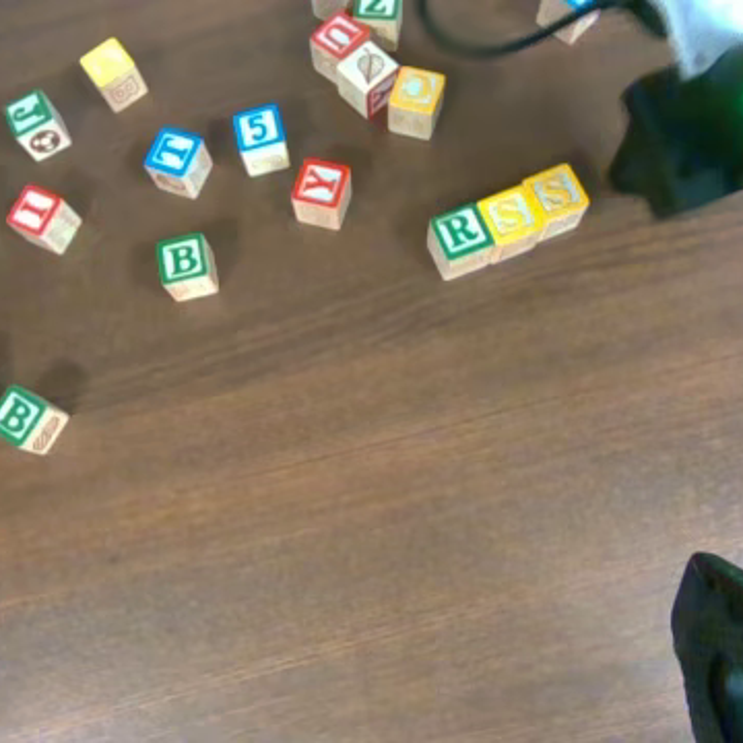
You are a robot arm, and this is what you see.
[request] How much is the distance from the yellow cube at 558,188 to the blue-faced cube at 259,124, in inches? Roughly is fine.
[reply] 8 inches.
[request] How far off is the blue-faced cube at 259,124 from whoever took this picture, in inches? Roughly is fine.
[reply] 17 inches.
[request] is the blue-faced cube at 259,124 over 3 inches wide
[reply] No.
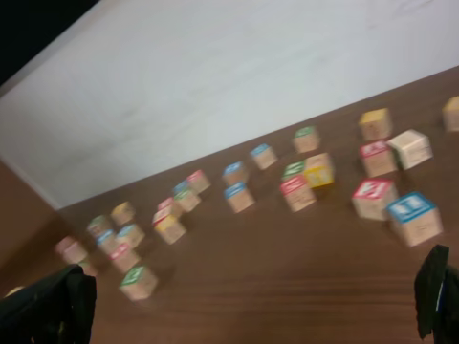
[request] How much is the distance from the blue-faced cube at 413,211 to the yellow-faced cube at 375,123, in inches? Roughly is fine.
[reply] 8 inches.
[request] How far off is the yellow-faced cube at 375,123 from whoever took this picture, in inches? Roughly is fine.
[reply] 17 inches.
